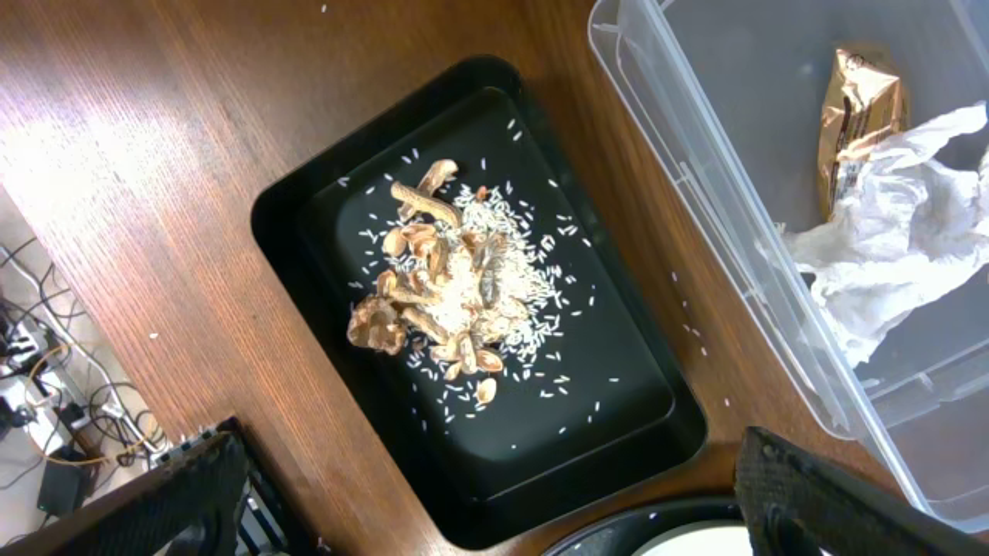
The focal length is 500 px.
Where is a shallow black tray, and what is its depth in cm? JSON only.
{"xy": [502, 470], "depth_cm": 36.3}
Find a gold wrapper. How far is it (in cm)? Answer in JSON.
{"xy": [867, 101], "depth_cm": 26.6}
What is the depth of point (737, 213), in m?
0.253
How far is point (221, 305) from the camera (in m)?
0.363
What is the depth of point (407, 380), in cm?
35.7
